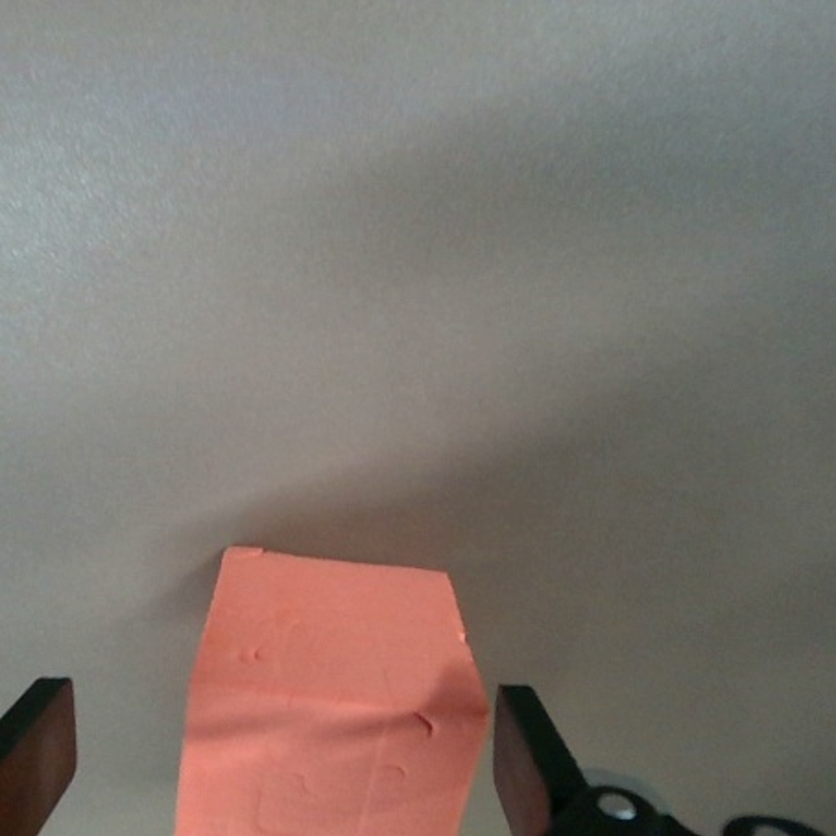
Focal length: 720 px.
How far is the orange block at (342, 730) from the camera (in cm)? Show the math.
Real size ≈ 5.9 cm
Opposite edges: (187, 713), (480, 746)
Apparent size = sqrt((480 - 187)^2 + (746 - 713)^2) = 295 px
Distance from the camera = focal length * real size / apparent size = 720 * 5.9 / 295 = 14.4 cm
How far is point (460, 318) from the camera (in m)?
0.176
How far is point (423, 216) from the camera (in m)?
0.169
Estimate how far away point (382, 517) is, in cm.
19.4
